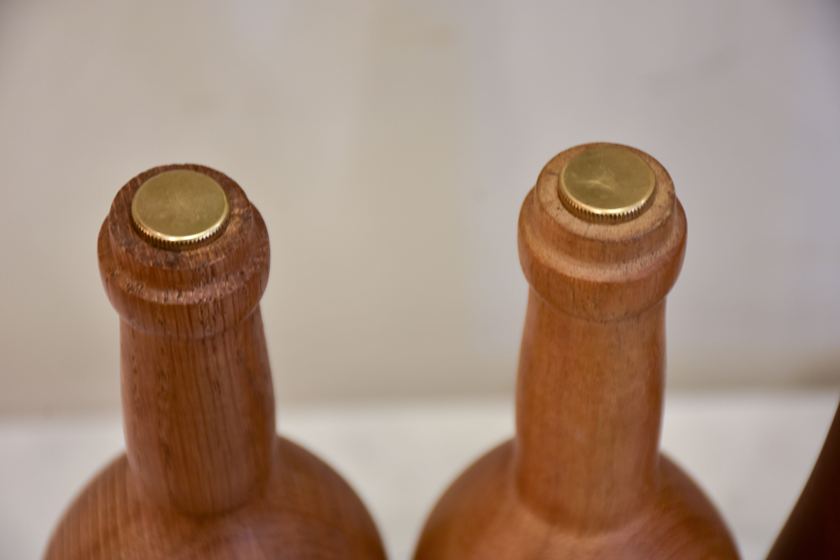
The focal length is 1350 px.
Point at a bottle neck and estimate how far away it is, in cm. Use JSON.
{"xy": [590, 414], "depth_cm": 27.2}
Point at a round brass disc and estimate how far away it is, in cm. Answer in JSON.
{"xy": [179, 208], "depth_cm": 24.8}
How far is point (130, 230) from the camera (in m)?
0.25
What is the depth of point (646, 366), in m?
0.27
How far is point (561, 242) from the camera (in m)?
0.25
